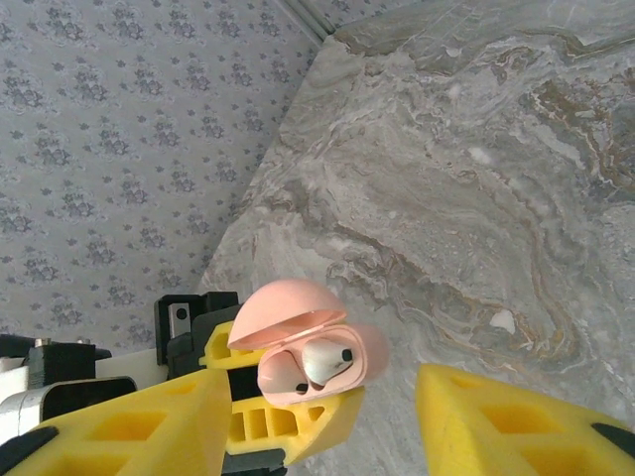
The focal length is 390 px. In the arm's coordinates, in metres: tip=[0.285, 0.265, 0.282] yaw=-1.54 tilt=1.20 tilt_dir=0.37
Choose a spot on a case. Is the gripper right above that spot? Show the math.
Case: pixel (288, 302)
Going straight down, the gripper lands at: (588, 466)
Error right in the image ~ -0.017 m
Error up in the image ~ 0.030 m
Image right, in the arm's axes = (cos(yaw), sin(yaw)) = (cos(-1.54), sin(-1.54)) = (0.031, -1.000)
Image up, in the arm's axes = (-sin(yaw), cos(yaw)) = (1.000, 0.031)
Move = error right * image right + error up * image up = -0.017 * (0.031, -1.000) + 0.030 * (1.000, 0.031) = (0.029, 0.018) m
New position = tip + move = (0.285, 0.265) + (0.029, 0.018) = (0.314, 0.283) m
Distance to move = sqrt(0.029**2 + 0.018**2) = 0.034 m
Lined up (within 0.02 m)? 0.034 >= 0.02, so no
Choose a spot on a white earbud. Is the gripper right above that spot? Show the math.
White earbud: pixel (322, 362)
Going straight down, the gripper lands at: (588, 466)
Error right in the image ~ -0.016 m
Error up in the image ~ 0.013 m
Image right, in the arm's axes = (cos(yaw), sin(yaw)) = (cos(-1.54), sin(-1.54)) = (0.031, -1.000)
Image up, in the arm's axes = (-sin(yaw), cos(yaw)) = (1.000, 0.031)
Move = error right * image right + error up * image up = -0.016 * (0.031, -1.000) + 0.013 * (1.000, 0.031) = (0.013, 0.016) m
New position = tip + move = (0.285, 0.265) + (0.013, 0.016) = (0.298, 0.281) m
Distance to move = sqrt(0.013**2 + 0.016**2) = 0.021 m
Lined up (within 0.02 m)? 0.021 >= 0.02, so no
